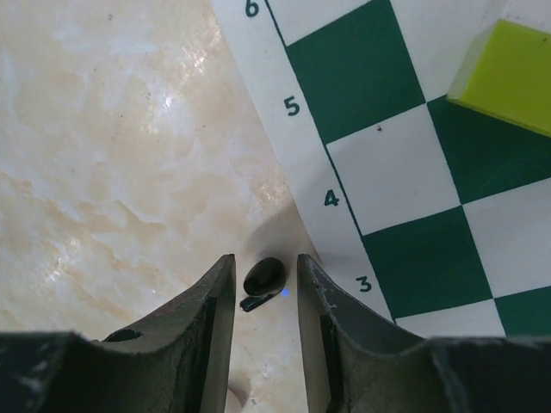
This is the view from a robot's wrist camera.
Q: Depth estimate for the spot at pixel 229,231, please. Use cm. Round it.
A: 16 cm
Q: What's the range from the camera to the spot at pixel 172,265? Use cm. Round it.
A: 18 cm
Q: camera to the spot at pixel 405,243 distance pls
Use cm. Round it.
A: 14 cm
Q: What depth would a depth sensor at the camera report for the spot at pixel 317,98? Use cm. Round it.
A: 13 cm
